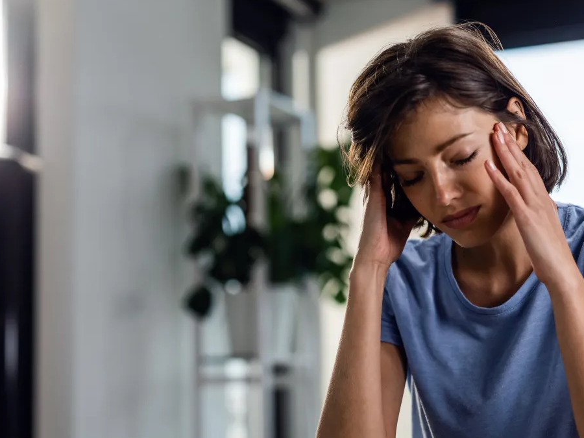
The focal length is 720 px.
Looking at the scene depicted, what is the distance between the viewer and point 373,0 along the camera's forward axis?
153 inches

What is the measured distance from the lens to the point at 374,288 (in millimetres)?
1087

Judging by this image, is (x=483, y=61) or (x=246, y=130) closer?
(x=483, y=61)

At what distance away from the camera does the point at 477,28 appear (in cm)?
114

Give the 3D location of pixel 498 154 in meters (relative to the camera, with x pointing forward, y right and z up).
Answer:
(0.99, 0.28, 0.09)

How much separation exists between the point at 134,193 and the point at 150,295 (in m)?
0.38

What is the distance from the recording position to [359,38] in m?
3.94

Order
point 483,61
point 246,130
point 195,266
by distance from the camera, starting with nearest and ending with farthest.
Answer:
point 483,61, point 195,266, point 246,130

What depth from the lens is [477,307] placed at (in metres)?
1.06

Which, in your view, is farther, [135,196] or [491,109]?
[135,196]

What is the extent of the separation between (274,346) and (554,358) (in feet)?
6.50

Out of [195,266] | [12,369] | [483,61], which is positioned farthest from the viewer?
[195,266]

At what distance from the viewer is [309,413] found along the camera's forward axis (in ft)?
10.4

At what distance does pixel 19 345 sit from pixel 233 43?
6.32 ft

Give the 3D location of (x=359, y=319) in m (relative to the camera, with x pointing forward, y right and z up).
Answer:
(1.07, 0.10, -0.15)

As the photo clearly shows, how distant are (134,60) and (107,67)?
0.57 feet

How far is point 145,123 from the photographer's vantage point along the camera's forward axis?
106 inches

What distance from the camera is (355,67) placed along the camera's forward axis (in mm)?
3943

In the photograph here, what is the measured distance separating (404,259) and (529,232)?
29 cm

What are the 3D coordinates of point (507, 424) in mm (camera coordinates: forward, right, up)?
(1019, 303, -288)

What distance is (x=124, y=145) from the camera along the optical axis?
2554 mm

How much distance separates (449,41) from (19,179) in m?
1.69

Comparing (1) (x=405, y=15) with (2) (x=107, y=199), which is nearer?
(2) (x=107, y=199)
